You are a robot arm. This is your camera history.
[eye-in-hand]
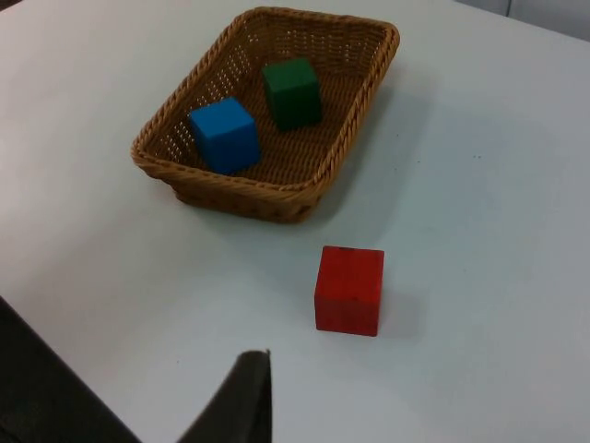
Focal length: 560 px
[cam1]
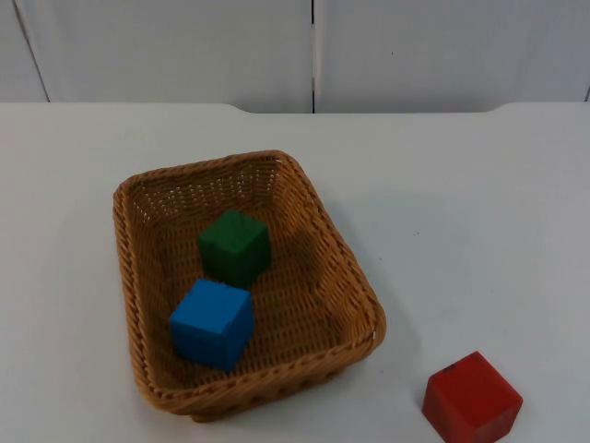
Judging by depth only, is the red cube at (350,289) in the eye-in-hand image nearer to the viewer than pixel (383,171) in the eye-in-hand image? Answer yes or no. yes
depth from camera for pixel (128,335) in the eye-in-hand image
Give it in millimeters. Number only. 467
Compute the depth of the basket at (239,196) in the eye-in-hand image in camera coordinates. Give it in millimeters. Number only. 503
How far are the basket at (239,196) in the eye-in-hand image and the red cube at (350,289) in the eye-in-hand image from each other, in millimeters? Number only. 144
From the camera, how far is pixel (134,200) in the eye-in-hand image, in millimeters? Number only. 572
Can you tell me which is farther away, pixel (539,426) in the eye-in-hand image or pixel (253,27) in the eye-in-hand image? pixel (253,27) in the eye-in-hand image
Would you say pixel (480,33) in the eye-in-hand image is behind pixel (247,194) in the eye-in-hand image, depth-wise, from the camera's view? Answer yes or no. yes
